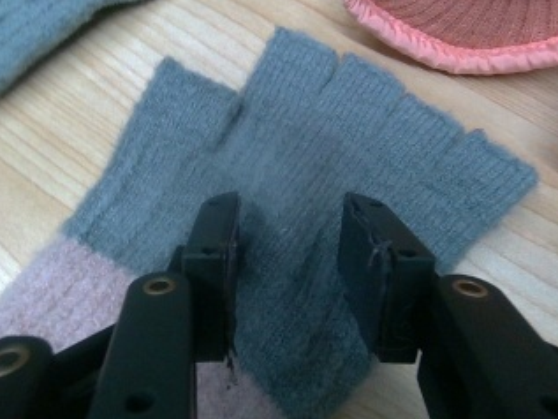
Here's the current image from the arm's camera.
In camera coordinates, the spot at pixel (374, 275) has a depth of 7.3 centimeters.
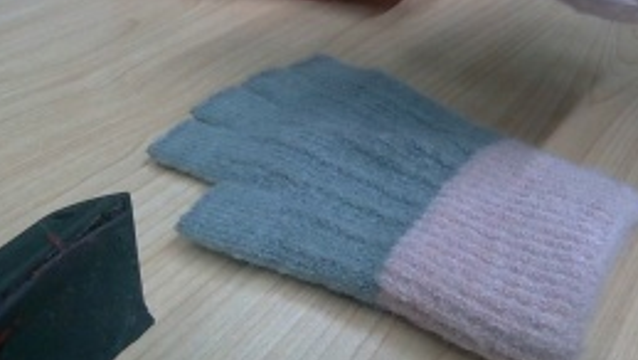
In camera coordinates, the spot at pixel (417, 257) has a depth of 14.5 centimeters.
